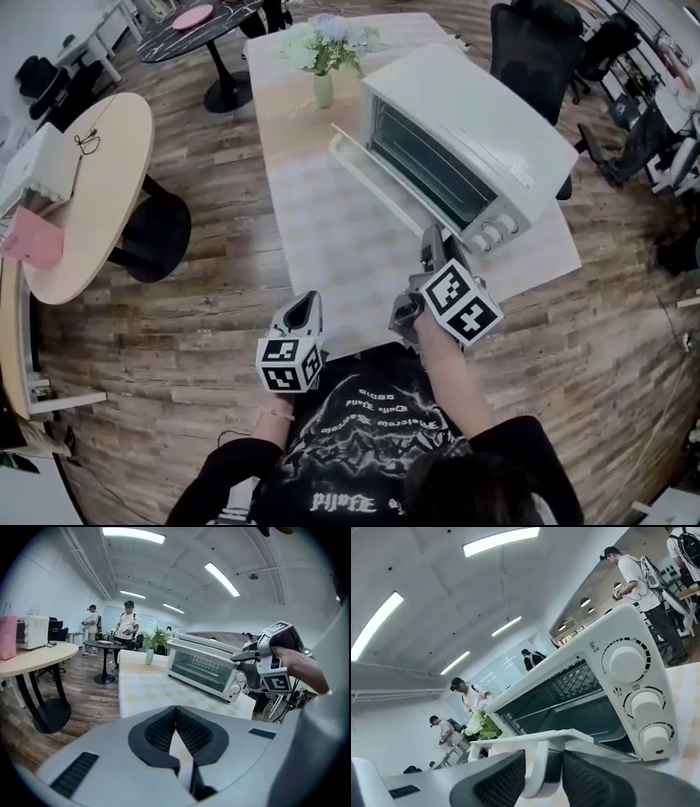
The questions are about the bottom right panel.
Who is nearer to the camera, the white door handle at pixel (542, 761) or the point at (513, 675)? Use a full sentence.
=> Between the white door handle at pixel (542, 761) and the point at (513, 675), the one closer to the camera is the white door handle at pixel (542, 761).
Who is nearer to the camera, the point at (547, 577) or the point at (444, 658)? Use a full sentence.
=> Between the point at (547, 577) and the point at (444, 658), the one closer to the camera is the point at (547, 577).
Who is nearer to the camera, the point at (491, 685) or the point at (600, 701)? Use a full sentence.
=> Between the point at (491, 685) and the point at (600, 701), the one closer to the camera is the point at (600, 701).
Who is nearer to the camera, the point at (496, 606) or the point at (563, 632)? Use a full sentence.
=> Between the point at (496, 606) and the point at (563, 632), the one closer to the camera is the point at (496, 606).
